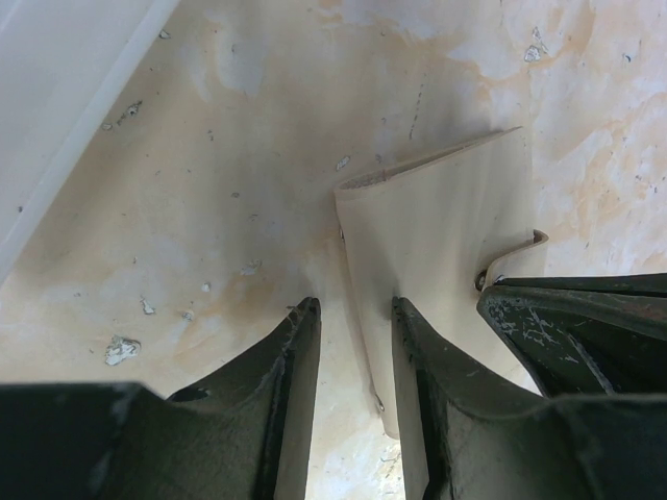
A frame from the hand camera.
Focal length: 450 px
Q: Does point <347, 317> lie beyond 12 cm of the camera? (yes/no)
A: yes
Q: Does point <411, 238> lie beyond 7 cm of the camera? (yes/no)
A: yes
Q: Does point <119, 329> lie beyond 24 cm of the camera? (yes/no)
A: no
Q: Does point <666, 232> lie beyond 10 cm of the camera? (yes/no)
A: yes
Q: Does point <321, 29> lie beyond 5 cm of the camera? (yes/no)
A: yes
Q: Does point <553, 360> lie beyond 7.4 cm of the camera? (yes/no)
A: yes
